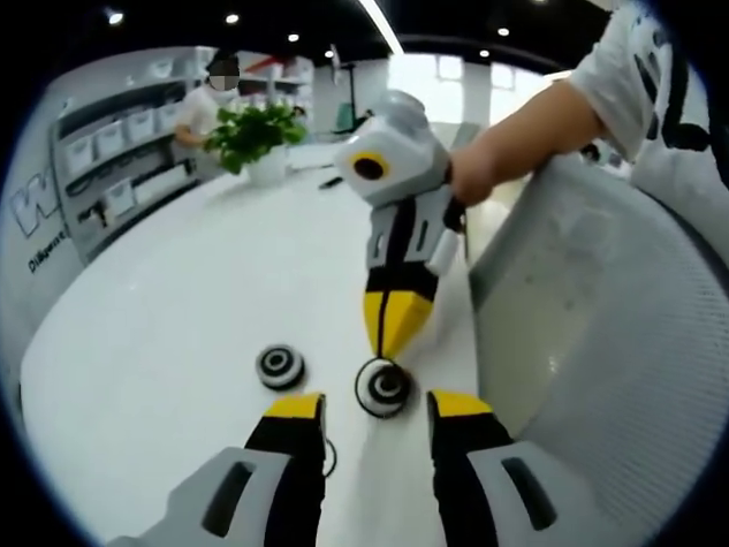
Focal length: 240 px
<question>I want the one farther from the camera, the spot at (362, 464) or the spot at (562, 210).</question>
<answer>the spot at (562, 210)</answer>
<question>Which is the far one, the spot at (215, 443) or the spot at (531, 258)?</question>
<answer>the spot at (531, 258)</answer>
<question>Please give distance of the spot at (397, 481) from the spot at (562, 210). Answer in cm.</question>
<answer>28.2 centimeters</answer>
<question>In terms of depth, which comes first from the camera: the spot at (343, 311) or the spot at (397, 481)?</question>
<answer>the spot at (397, 481)</answer>
<question>How far away does the spot at (218, 310) sit from the point where this was shot, in cm?</question>
<answer>26.8 centimeters</answer>
<question>Now find how far the spot at (218, 310) is from the spot at (343, 311). Answer in cm.</question>
<answer>16.4 centimeters</answer>
<question>How far is the spot at (362, 464) away from the spot at (531, 258), in cm?</question>
<answer>25.7 centimeters</answer>
